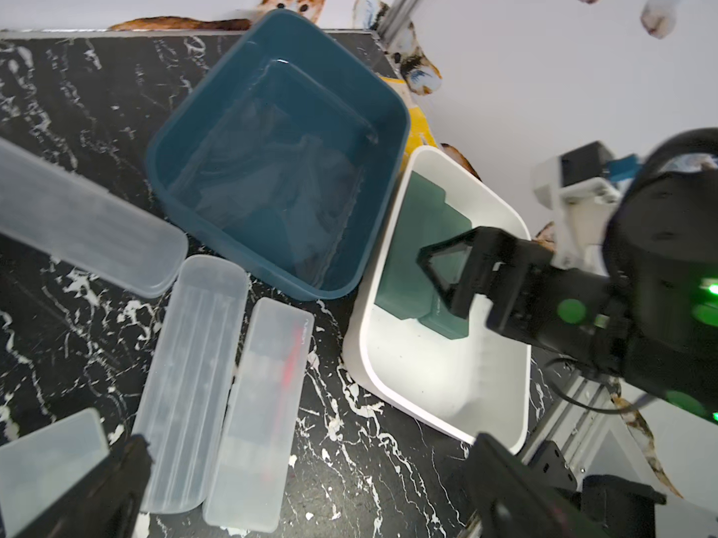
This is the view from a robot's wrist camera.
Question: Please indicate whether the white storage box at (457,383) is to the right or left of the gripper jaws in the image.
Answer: right

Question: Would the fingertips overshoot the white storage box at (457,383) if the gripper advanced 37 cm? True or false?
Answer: true

